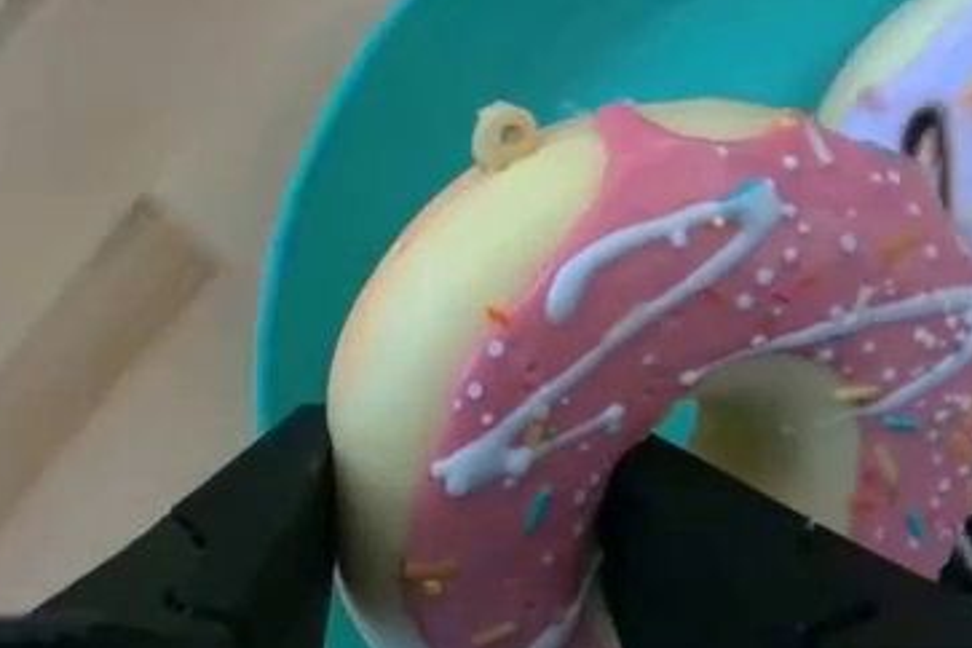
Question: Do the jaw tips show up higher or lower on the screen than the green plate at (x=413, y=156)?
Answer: The jaw tips are lower in the photo.

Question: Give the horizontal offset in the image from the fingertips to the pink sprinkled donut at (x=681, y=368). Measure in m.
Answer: It comes to 0.019 m to the right.

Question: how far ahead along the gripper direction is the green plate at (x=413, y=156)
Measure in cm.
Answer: Around 6.3 cm forward.

